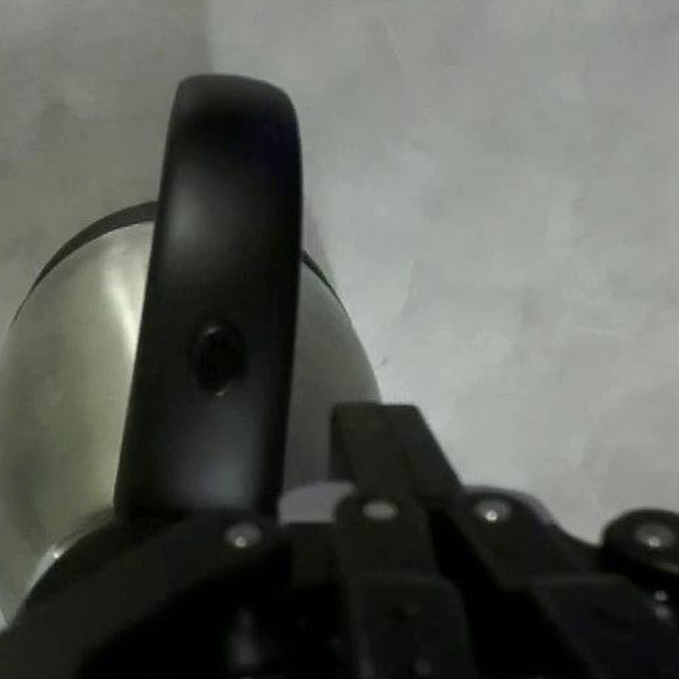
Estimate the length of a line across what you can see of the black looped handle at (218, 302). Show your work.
Real span ≈ 3.8 cm
Endpoints: (146, 292), (297, 313)
Span in pixels = √((297 - 146)² + (313 - 292)²) = 152 px
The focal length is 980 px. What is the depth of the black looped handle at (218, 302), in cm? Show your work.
Distance = focal length × real span / span in pixels = 980 × 3.8 / 152 = 24.5 cm
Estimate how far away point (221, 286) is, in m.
0.237
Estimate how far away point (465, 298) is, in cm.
46.5
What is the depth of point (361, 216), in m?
0.452
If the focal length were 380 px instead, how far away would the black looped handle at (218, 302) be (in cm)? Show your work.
Distance = focal length × real span / span in pixels = 380 × 3.8 / 152 = 9.5 cm
